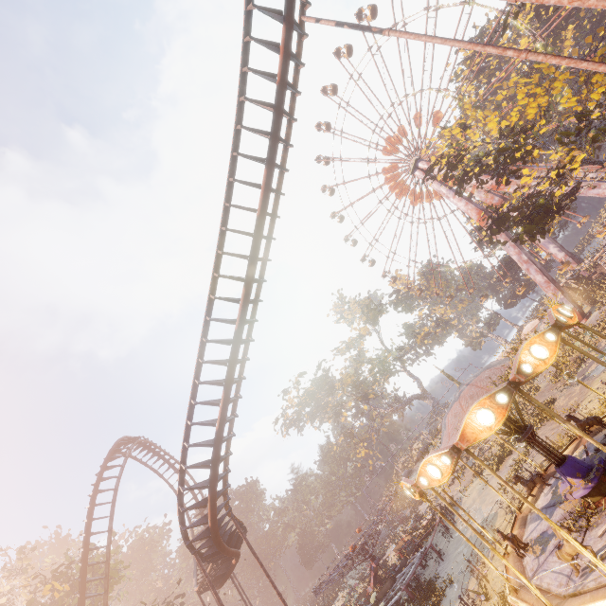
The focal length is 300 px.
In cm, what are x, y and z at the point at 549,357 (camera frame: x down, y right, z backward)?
(129, 584, -717)

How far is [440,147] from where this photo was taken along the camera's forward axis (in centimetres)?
2705

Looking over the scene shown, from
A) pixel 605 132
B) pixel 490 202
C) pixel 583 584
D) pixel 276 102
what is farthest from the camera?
pixel 490 202

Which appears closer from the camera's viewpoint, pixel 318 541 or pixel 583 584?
pixel 583 584

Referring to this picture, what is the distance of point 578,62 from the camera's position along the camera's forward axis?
6566 millimetres

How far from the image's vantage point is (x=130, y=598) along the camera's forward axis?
59531 millimetres

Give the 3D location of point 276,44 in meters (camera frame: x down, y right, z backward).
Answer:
(-8.62, -0.90, -10.09)

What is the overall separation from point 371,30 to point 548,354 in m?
10.5

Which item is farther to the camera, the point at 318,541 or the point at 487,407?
the point at 318,541

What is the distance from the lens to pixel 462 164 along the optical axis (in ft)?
86.0

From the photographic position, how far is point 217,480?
13.0 metres

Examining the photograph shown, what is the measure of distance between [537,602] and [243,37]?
716 inches

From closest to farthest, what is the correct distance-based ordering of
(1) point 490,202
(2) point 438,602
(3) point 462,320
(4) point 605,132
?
1. (2) point 438,602
2. (4) point 605,132
3. (1) point 490,202
4. (3) point 462,320

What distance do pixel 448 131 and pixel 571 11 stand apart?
143ft

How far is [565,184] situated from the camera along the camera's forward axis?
24812 mm

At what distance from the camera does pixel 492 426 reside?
23.0 feet

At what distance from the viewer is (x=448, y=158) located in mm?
26812

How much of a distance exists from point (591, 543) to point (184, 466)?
43.4ft

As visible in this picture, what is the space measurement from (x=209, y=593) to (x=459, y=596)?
9071 cm

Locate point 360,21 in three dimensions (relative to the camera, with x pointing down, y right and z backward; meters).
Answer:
(-38.32, 7.79, -41.22)

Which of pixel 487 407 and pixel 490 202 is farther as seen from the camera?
pixel 490 202

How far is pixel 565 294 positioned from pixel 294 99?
38883mm

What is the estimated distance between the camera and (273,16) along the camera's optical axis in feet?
32.9
